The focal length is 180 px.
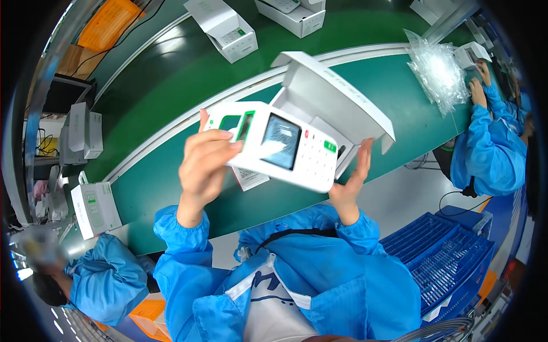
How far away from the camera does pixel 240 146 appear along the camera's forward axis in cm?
17.2

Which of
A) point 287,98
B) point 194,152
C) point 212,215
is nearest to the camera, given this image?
point 194,152

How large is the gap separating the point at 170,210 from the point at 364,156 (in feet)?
1.165

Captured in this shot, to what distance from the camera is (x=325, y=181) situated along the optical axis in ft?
0.681

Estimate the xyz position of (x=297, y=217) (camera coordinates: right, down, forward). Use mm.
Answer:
(73, 109, 456)

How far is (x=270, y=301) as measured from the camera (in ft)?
0.631

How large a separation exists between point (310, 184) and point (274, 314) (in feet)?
0.573

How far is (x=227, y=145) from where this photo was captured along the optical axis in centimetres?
17.1

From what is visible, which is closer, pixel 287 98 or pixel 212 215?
pixel 287 98

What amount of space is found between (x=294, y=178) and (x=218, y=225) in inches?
11.78

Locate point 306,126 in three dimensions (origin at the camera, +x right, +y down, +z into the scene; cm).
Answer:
(4.4, -6.0, 20.3)

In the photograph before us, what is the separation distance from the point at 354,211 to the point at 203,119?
0.333m

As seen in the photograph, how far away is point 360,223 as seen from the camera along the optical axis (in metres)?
0.337

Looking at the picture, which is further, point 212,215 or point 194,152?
point 212,215

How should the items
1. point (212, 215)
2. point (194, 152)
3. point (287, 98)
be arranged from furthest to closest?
point (212, 215)
point (287, 98)
point (194, 152)

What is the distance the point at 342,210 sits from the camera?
34.3 cm

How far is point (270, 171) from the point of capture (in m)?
0.182

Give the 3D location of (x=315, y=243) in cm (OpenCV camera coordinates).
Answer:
(8.0, 11.9, 28.9)

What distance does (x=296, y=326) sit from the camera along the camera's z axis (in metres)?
0.152

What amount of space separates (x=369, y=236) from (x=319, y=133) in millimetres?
252

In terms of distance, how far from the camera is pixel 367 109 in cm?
18.5

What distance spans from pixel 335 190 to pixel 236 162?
0.712 ft
